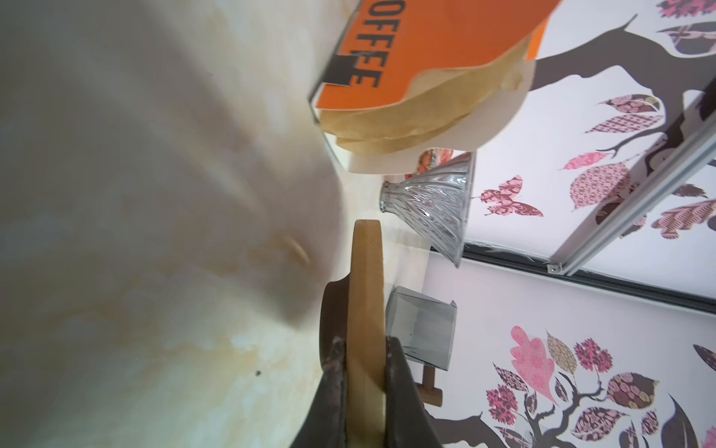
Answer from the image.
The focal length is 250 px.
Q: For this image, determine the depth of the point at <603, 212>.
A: 59.7 cm
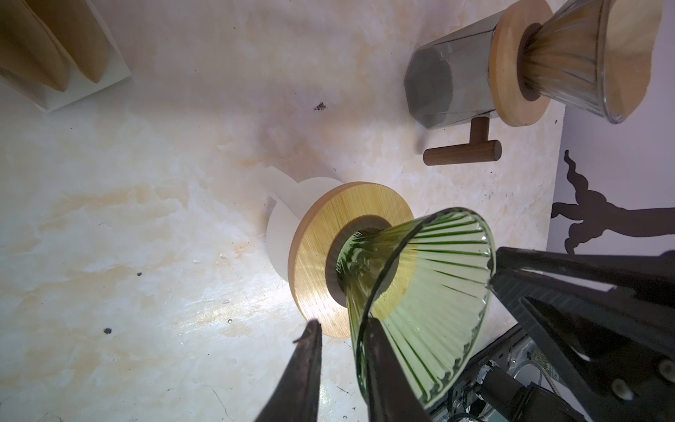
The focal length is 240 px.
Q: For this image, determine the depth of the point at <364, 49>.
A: 24.5 cm
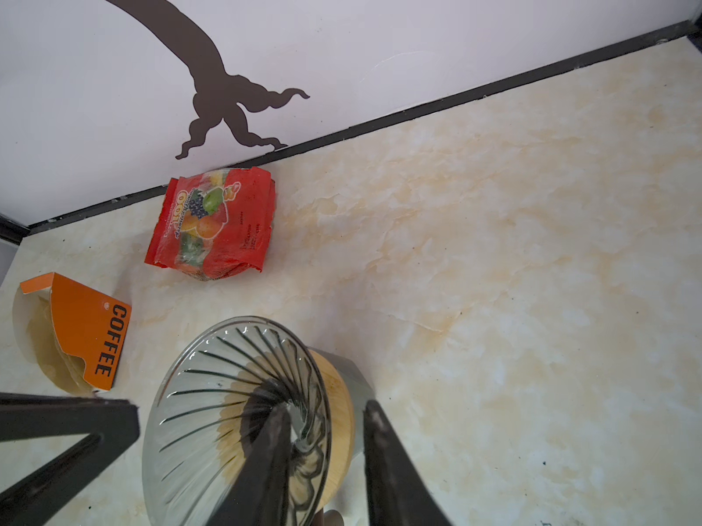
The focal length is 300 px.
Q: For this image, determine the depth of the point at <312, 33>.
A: 35.4 cm
